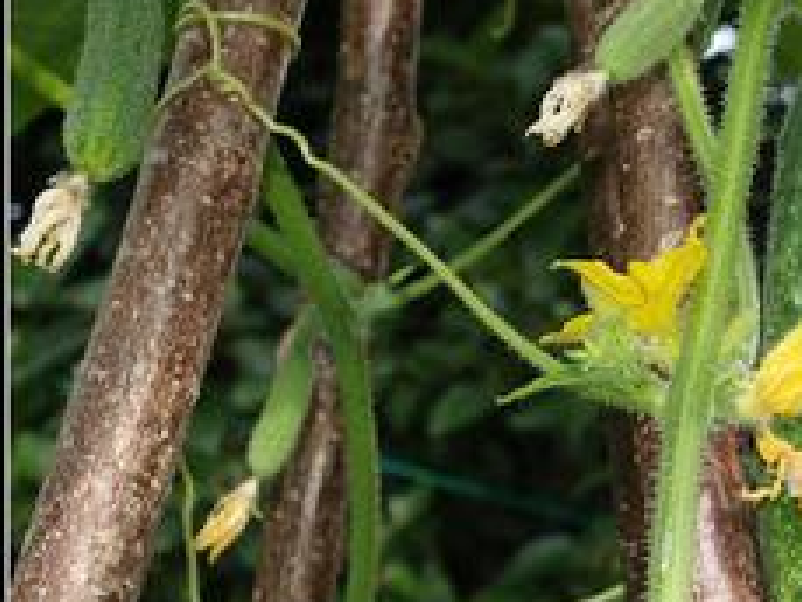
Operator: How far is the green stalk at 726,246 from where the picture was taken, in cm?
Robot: From where the picture was taken, the green stalk at 726,246 is about 71.8 centimetres away.
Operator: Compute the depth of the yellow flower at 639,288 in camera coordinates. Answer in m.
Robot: The yellow flower at 639,288 sits 0.719 metres from the camera.
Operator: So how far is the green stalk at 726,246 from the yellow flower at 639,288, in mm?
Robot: A string stretched from the green stalk at 726,246 to the yellow flower at 639,288 would measure 20 millimetres.
